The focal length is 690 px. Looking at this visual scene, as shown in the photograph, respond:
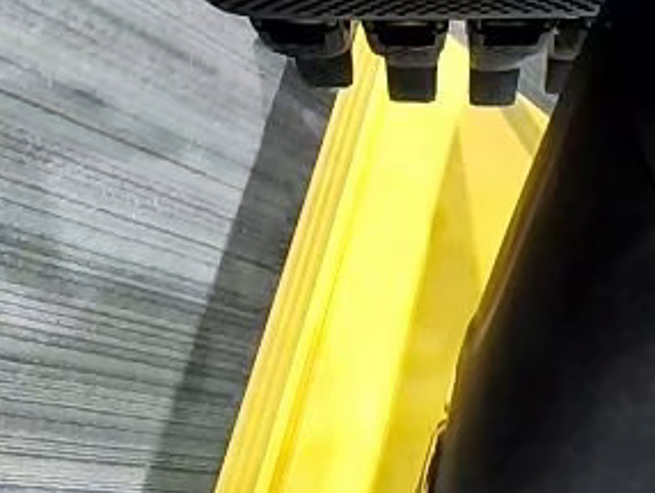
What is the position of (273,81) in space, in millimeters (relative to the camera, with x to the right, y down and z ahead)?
(-51, -161, 678)

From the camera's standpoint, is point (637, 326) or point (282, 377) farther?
point (282, 377)

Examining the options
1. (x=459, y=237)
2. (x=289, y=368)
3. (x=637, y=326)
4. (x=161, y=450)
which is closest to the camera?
(x=637, y=326)

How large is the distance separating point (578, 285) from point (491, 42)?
0.267ft

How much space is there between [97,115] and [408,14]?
1.774 feet

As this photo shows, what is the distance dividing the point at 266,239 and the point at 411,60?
53.2cm

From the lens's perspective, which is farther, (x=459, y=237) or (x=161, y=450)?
(x=161, y=450)

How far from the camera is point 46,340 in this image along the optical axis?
1.901 feet

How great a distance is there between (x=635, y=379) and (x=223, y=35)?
631mm

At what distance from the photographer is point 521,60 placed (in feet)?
0.47

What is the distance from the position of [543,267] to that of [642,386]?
1.5cm

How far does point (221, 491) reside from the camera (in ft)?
1.58

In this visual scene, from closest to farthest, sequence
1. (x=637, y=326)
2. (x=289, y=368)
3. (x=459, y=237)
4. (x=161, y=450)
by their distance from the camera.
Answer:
(x=637, y=326) < (x=289, y=368) < (x=459, y=237) < (x=161, y=450)

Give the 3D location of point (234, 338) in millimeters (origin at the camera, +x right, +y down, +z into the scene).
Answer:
(-79, 80, 669)

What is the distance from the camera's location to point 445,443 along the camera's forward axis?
89mm

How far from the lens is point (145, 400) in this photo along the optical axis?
0.62m

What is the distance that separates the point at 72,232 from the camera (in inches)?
23.00

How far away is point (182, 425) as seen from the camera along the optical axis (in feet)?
2.11

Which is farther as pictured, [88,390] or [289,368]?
[88,390]

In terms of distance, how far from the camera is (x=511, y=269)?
72mm

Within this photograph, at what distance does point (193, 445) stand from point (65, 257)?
0.20 metres

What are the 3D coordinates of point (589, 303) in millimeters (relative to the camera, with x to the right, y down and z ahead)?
(25, 6, 63)

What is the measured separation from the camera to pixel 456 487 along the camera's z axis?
85 mm
